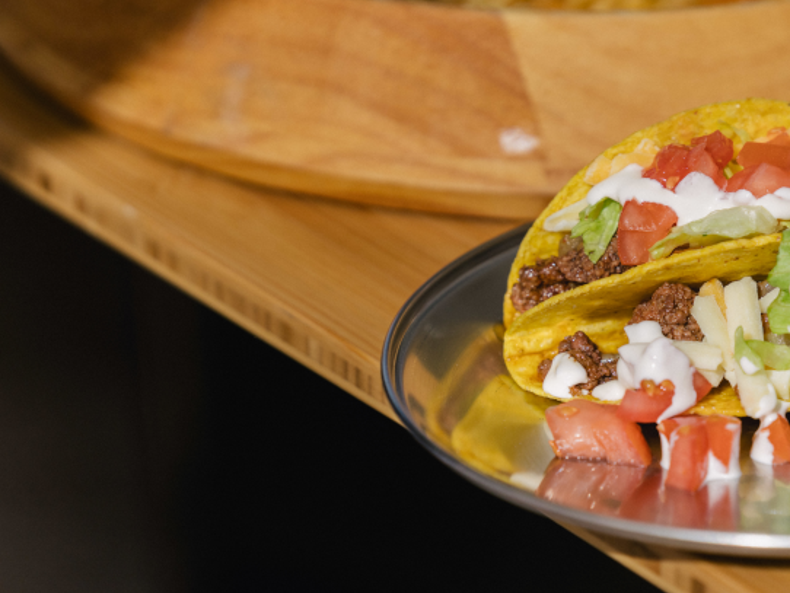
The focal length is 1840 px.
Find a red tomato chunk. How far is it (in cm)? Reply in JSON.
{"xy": [596, 434], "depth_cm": 48.8}
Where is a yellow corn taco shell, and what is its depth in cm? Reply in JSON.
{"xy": [678, 267], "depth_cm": 51.0}
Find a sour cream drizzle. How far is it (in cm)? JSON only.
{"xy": [714, 200], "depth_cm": 52.1}
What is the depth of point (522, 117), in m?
0.63
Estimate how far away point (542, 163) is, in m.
0.63
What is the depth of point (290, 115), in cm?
64.8
